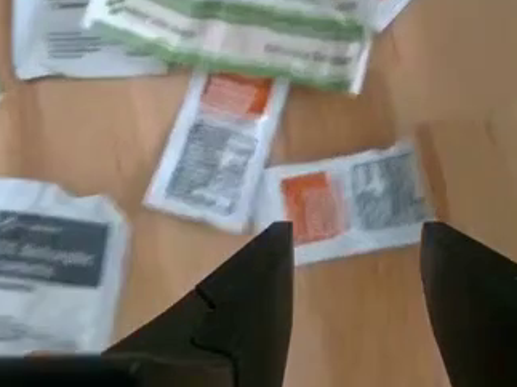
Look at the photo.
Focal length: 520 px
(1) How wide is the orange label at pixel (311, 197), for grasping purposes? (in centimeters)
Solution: 1.7cm
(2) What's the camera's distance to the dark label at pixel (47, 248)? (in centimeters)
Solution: 15.9cm
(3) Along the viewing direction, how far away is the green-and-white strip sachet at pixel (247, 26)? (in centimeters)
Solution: 16.7cm
